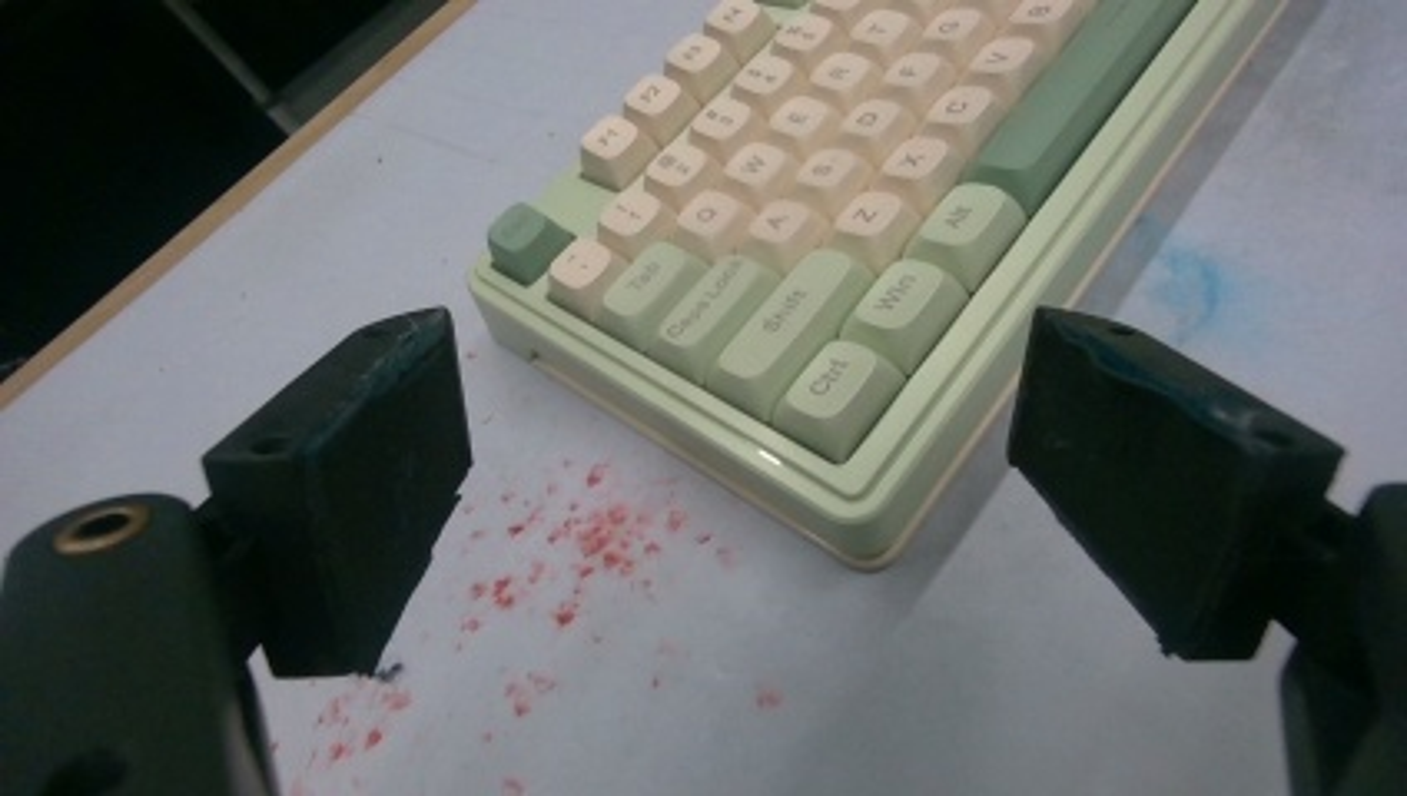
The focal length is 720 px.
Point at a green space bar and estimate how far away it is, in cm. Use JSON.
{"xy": [1056, 117], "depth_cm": 15.8}
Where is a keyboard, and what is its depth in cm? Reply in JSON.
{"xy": [861, 184], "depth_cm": 17.2}
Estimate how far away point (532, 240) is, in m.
0.191
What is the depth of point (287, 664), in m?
0.073
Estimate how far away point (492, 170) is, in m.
0.298
